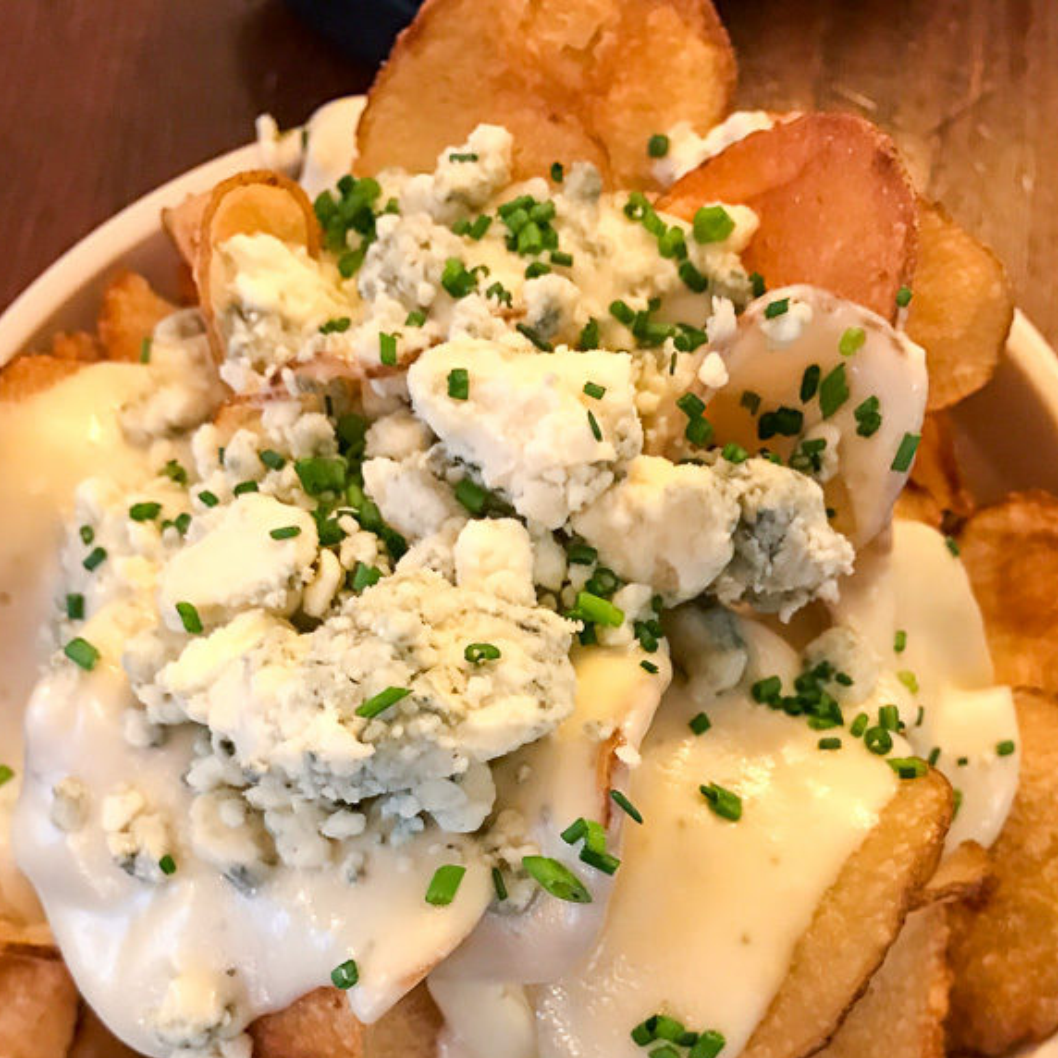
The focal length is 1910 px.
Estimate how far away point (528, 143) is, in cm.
27.2
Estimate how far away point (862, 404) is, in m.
0.253
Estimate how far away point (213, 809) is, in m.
0.238
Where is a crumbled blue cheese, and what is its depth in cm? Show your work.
Pixel: (533, 420)
Endpoints: (409, 376), (635, 455)
Size in pixels = sqrt((635 - 409)**2 + (455 - 376)**2) = 239 px
True size ~ 2.9 cm
Distance from the camera = focal length * true size / size in pixels = 1910 * 2.9 / 239 = 23.2 cm
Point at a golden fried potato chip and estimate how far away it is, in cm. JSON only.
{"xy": [844, 936], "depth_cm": 25.0}
